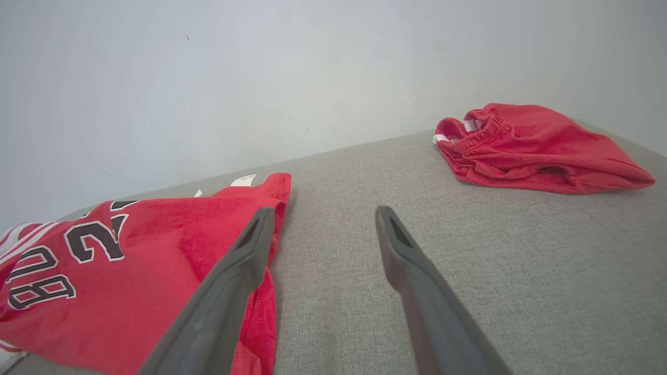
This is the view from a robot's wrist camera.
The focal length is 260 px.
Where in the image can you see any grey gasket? I don't see any grey gasket in this image.
Find any garment. Give the pixel, then the depth in cm. (130, 271), 21 cm
I want to know how far the surface at (131, 215) is from the camera. Roughly is fine. Tell me briefly. About 23 cm from the camera.
